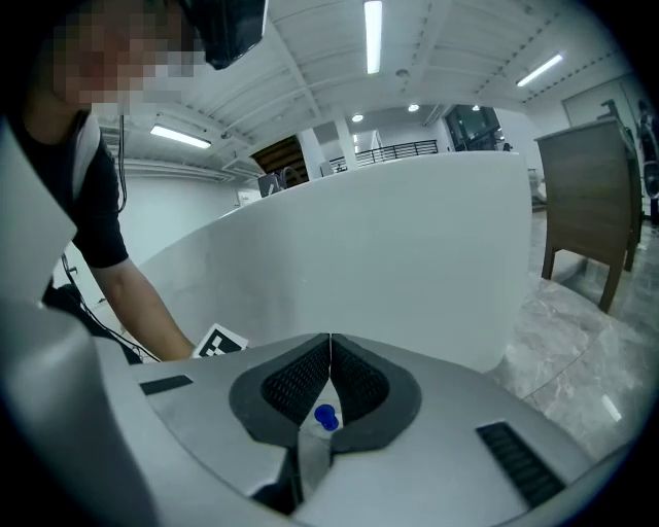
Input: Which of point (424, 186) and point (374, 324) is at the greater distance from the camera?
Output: Point (374, 324).
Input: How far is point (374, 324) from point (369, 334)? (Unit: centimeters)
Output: ~2.7 cm.
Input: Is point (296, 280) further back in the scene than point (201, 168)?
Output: No.
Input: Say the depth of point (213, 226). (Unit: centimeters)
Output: ~32.8 cm.
